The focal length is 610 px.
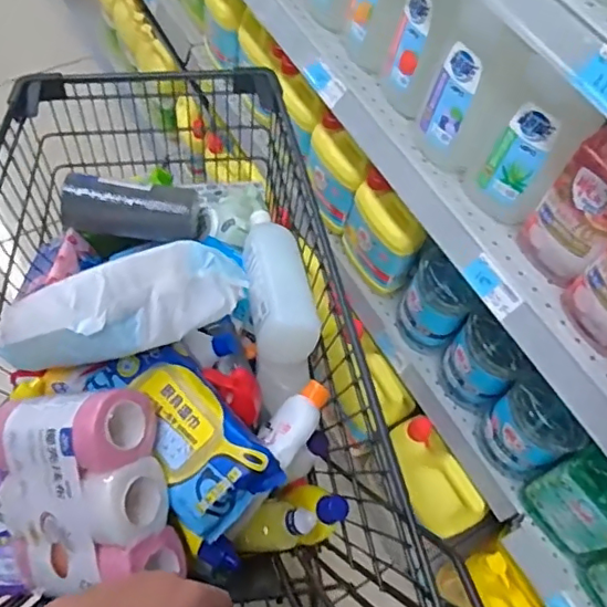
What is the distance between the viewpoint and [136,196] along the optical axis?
0.899m

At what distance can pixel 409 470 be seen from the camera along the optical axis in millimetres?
1088

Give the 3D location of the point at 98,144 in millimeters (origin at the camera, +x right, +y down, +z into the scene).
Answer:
(-334, -261, 981)

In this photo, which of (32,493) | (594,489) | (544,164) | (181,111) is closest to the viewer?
(32,493)

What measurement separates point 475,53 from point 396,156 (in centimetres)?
18.1

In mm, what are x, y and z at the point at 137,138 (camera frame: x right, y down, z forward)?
(-272, -271, 987)

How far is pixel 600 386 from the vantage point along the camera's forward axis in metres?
0.703

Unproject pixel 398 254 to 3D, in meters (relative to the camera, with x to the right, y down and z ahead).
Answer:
(0.150, -0.078, 0.977)

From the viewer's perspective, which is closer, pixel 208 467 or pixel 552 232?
pixel 208 467

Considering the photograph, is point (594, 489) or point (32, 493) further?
point (594, 489)

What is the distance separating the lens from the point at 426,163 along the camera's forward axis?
2.736 feet

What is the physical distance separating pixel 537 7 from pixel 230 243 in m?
0.520

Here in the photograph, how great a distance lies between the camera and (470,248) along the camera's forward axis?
0.778 meters

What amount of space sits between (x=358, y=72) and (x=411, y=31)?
14.2 cm

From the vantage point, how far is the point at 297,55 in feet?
3.155

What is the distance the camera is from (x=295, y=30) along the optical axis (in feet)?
3.127

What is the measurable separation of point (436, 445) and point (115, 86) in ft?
2.594

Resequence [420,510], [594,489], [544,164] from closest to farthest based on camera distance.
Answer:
1. [544,164]
2. [594,489]
3. [420,510]

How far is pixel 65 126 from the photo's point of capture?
3.088ft

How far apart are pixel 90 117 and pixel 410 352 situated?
0.658 meters

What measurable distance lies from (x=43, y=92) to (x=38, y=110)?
0.033 m

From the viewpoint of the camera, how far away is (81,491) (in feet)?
1.888

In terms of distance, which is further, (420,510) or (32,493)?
(420,510)
